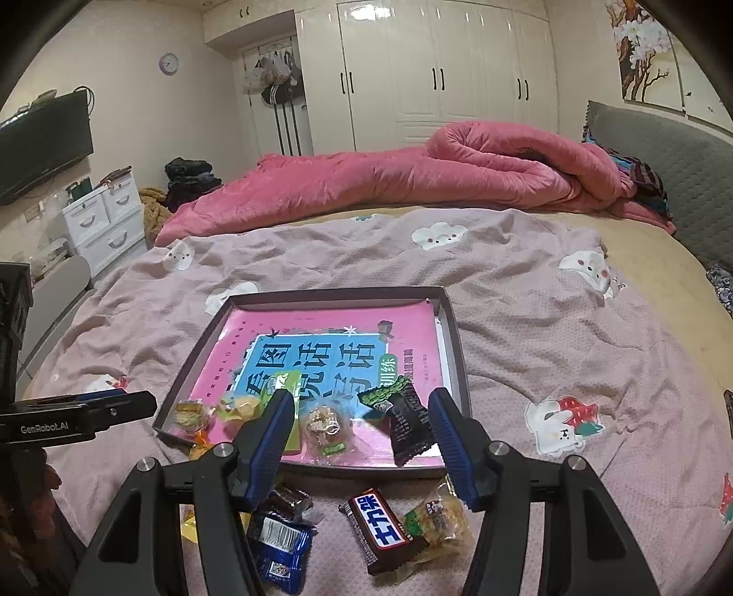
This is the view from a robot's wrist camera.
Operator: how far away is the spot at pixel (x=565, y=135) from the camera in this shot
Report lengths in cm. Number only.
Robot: 174.4
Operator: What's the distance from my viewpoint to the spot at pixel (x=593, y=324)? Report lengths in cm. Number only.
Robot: 26.6
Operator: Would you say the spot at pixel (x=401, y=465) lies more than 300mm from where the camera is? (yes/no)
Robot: no
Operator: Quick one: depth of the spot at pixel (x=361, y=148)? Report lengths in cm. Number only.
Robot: 223.0
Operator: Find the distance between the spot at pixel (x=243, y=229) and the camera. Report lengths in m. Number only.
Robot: 0.662
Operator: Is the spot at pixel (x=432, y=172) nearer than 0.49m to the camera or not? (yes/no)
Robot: no
